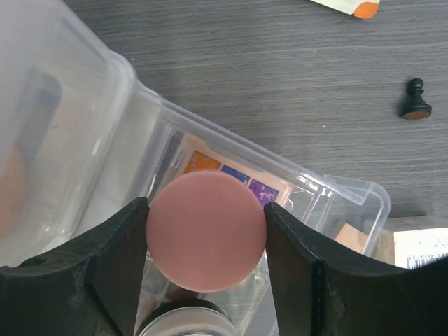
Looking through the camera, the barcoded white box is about 21 centimetres away.
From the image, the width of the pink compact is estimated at 5 centimetres.
